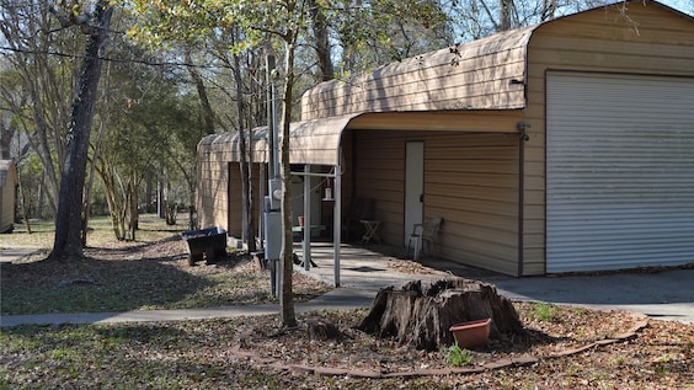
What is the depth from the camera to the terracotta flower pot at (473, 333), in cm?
645.7
